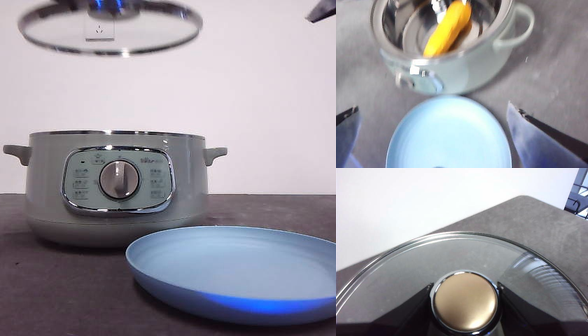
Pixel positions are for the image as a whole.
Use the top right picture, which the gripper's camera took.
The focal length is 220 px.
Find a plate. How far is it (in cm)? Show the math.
Location: (448, 144)
Endpoints: (390, 141), (508, 141)
Span in pixels = 508 - 390 = 118 px
True span ~ 19.7 cm
Distance from the camera = focal length * true span / span in pixels = 220 * 19.7 / 118 = 36.7 cm
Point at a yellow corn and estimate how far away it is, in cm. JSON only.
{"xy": [447, 27], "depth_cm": 38.6}
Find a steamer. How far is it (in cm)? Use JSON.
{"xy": [470, 70], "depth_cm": 33.2}
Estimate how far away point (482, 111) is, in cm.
36.7
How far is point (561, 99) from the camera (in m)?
0.360
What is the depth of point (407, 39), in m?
0.455
